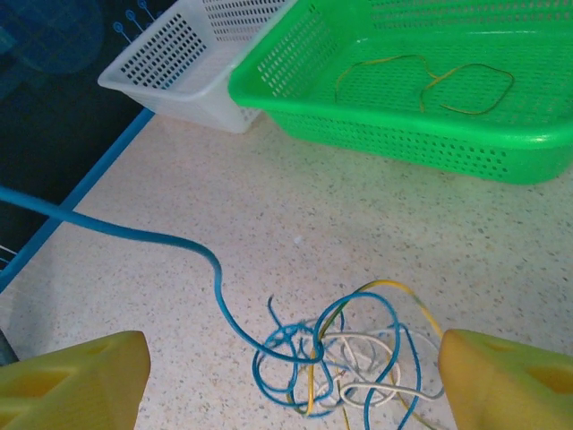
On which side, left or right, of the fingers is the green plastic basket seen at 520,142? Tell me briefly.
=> To grasp the green plastic basket seen at 520,142, the jaws have to slide right.
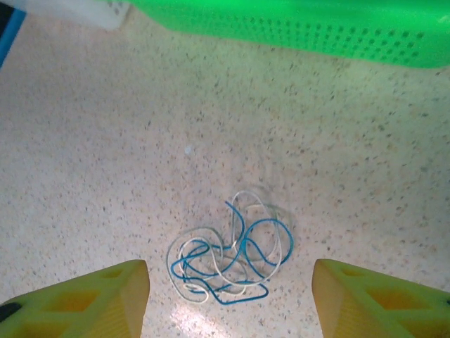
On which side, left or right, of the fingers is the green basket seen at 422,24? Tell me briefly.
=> To grasp the green basket seen at 422,24, the jaws have to slide right.
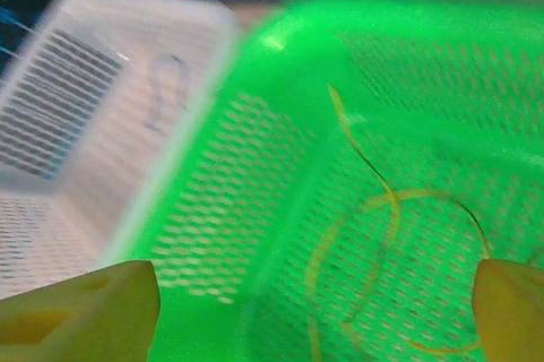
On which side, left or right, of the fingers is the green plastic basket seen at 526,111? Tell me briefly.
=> To grasp the green plastic basket seen at 526,111, the jaws have to slide right.
